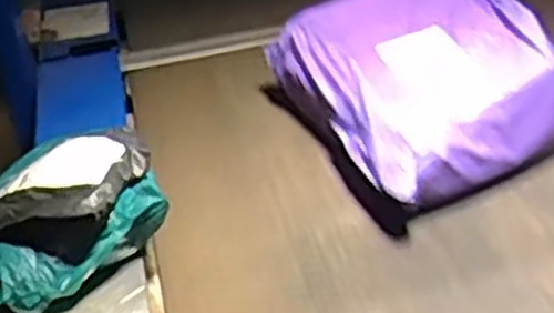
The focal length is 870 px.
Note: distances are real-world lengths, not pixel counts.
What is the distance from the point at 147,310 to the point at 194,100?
1.241ft

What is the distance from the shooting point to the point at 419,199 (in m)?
0.825

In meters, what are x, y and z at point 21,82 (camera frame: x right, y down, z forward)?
(-0.323, -0.093, 1.091)

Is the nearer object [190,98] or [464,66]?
[464,66]

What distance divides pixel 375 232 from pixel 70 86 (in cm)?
48.3

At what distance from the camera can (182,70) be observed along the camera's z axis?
3.706 feet

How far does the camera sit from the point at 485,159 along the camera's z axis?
0.855 meters

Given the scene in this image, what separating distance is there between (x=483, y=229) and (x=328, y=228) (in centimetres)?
14.6

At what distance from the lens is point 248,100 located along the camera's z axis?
1.091 m

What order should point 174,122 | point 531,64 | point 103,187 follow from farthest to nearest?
point 174,122
point 531,64
point 103,187

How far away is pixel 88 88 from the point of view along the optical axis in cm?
111.8

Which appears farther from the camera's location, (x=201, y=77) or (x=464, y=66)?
(x=201, y=77)

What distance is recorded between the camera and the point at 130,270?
81.0 centimetres

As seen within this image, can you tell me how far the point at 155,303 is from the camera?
2.678 ft

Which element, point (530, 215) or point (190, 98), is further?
point (190, 98)

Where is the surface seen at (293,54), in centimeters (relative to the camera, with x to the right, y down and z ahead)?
(1.8, -11.6, 100.0)

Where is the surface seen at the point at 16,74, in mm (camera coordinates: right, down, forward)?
(-328, -103, 1085)

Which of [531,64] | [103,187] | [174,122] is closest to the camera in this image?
[103,187]

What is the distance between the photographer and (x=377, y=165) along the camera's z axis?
33.02 inches

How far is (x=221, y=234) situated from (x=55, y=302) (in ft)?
0.558

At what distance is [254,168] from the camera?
0.962 metres

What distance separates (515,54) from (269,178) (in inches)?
11.15

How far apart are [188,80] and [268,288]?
391 mm
